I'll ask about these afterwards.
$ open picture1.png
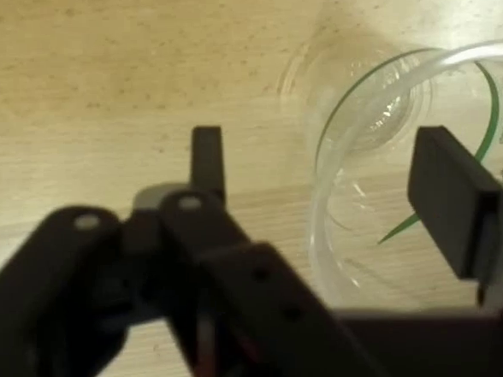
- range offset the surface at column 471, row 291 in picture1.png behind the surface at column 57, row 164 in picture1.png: 2.5in
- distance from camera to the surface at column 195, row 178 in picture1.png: 5.4in
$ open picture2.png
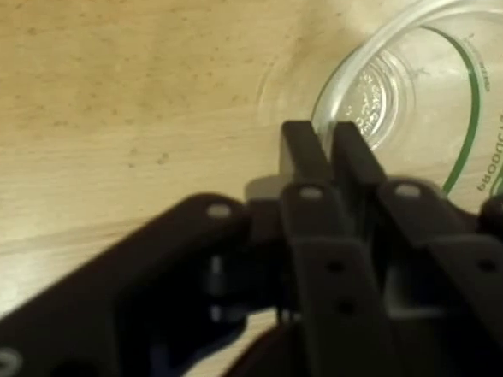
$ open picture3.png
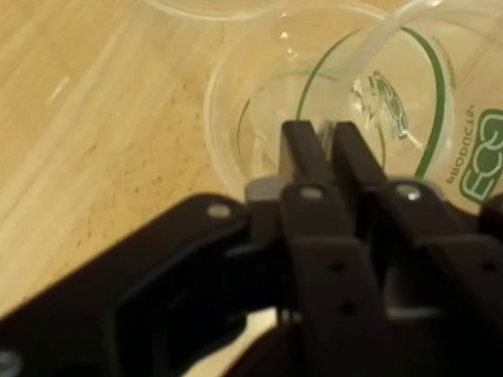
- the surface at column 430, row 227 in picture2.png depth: 4.6in
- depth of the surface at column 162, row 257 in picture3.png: 4.2in
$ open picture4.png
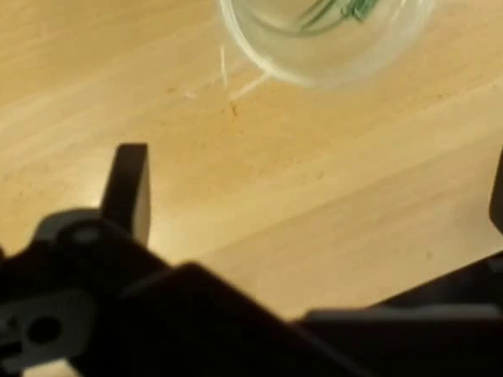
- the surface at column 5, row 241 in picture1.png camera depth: 10.7in
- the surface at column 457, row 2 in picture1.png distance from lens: 10.2in
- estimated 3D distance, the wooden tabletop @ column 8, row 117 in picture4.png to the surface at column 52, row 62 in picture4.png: 1.8in
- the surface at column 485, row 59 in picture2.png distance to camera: 10.6in
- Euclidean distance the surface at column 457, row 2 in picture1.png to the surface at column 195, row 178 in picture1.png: 6.8in
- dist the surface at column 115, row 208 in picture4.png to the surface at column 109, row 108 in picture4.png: 11.0in
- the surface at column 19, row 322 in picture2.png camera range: 3.6in
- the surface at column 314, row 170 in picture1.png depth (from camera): 11.1in
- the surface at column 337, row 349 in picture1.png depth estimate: 3.1in
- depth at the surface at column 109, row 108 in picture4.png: 15.5in
